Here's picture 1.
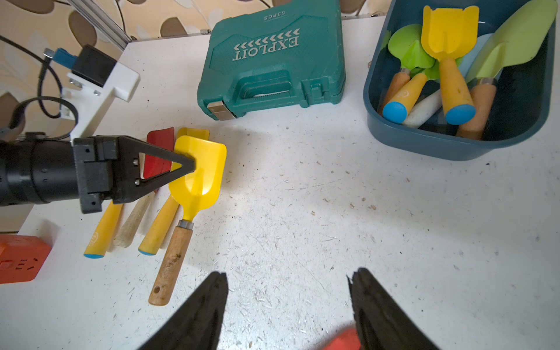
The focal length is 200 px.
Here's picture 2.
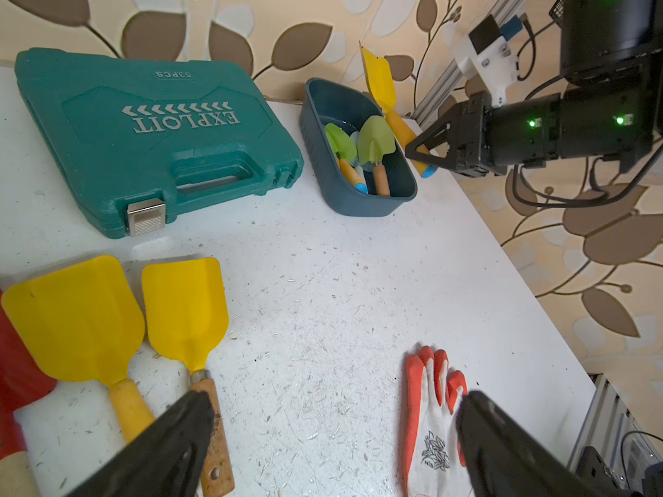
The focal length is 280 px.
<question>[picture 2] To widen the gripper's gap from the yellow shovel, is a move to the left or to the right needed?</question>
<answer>right</answer>
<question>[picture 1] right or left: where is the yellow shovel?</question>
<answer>left</answer>
